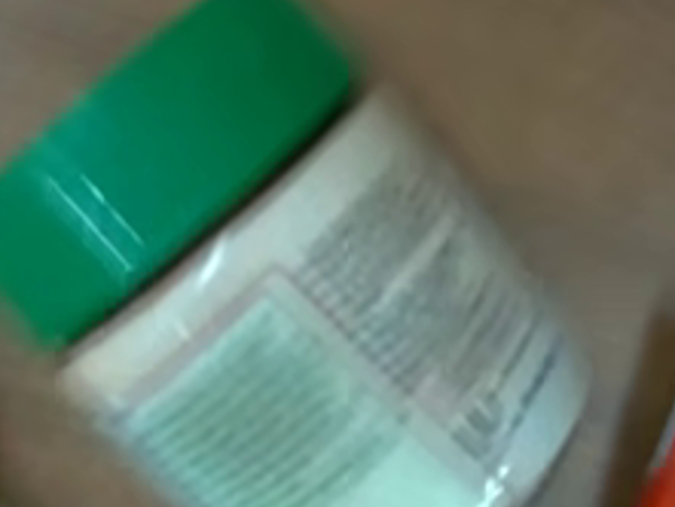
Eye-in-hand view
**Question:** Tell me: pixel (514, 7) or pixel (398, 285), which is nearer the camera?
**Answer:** pixel (398, 285)

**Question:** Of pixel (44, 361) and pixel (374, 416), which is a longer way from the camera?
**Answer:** pixel (44, 361)

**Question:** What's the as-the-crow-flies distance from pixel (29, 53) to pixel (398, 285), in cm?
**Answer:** approximately 9 cm

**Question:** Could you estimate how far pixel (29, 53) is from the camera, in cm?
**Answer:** approximately 18 cm

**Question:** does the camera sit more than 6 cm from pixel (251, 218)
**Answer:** yep

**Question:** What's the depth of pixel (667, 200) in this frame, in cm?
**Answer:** approximately 21 cm

